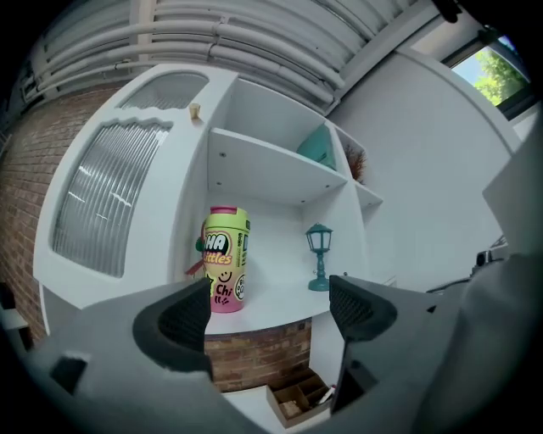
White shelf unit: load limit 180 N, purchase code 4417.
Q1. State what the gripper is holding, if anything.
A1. The gripper isn't holding anything; its fingers are open and empty.

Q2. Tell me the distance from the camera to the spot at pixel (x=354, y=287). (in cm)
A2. 5.6

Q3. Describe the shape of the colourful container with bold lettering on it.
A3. It is roughly a tall, upright cylinder.

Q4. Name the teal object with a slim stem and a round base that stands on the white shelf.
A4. It is a small decorative lamp post or lantern.

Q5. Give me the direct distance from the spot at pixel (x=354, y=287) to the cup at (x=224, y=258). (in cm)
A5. 17.8

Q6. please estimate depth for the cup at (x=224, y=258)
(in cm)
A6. 18.7

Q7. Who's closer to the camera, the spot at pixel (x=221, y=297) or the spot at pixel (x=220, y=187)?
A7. spot at pixel (x=221, y=297)

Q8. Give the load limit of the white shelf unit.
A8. The load limit of the white shelf unit is 180 N.

